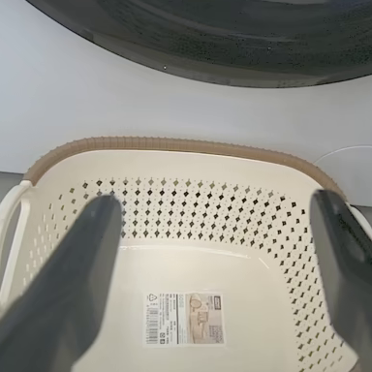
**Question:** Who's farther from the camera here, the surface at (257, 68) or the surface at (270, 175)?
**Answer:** the surface at (270, 175)

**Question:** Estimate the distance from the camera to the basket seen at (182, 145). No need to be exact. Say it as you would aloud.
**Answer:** four hundred thirty millimetres

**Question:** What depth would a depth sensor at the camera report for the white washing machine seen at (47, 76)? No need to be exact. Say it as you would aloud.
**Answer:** three hundred ninety-six millimetres

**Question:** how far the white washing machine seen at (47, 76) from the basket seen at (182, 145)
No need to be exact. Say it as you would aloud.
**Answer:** one hundred twenty-nine millimetres

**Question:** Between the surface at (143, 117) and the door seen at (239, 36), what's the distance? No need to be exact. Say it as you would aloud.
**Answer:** one hundred forty-eight millimetres

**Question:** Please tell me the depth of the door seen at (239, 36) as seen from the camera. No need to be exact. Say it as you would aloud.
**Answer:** three hundred fourteen millimetres

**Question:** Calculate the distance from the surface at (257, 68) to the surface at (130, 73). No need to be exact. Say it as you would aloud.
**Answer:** one hundred fourteen millimetres

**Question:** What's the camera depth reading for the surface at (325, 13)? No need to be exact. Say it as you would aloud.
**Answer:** three hundred one millimetres

